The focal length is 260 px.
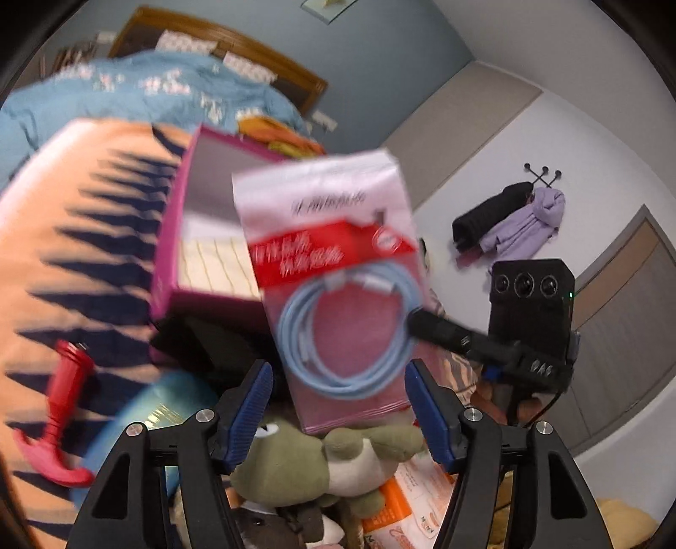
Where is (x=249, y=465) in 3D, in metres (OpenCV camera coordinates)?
(-0.052, 0.097, 0.122)

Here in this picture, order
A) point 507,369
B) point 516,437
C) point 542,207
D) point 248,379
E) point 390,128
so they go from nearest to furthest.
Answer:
point 516,437, point 248,379, point 507,369, point 542,207, point 390,128

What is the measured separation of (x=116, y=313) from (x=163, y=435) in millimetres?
167

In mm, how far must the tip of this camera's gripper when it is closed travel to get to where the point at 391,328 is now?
37

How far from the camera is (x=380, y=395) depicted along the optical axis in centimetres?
14.8

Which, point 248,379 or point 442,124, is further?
point 442,124

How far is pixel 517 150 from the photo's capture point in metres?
1.327

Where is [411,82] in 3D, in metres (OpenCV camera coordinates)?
(0.661, -1.997, 1.731)

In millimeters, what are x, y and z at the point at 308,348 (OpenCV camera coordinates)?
(-17, 28, 139)

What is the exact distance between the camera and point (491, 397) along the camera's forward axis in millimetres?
178

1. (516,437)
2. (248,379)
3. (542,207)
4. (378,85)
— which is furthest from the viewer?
(378,85)

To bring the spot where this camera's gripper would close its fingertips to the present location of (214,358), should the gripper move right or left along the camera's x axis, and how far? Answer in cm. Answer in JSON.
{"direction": "left", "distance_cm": 6.5}

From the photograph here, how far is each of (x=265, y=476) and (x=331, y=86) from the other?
2412mm

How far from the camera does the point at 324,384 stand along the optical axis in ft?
0.468

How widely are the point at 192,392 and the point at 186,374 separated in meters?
0.015

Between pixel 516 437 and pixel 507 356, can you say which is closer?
pixel 516 437

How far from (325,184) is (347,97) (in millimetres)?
2348

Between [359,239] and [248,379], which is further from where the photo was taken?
[359,239]

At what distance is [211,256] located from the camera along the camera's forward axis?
244 millimetres

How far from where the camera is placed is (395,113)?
79.37 inches

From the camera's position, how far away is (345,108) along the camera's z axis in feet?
6.124

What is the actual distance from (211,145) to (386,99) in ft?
7.807

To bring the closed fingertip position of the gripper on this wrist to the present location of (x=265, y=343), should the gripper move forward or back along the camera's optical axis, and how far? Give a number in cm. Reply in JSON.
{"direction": "forward", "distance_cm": 4.1}

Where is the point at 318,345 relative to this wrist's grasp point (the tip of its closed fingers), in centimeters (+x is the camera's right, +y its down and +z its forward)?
(-1.1, -0.9, 0.9)

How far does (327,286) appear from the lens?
13.7 centimetres

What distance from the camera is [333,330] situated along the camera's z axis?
0.140m

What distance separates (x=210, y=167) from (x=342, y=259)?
0.855ft
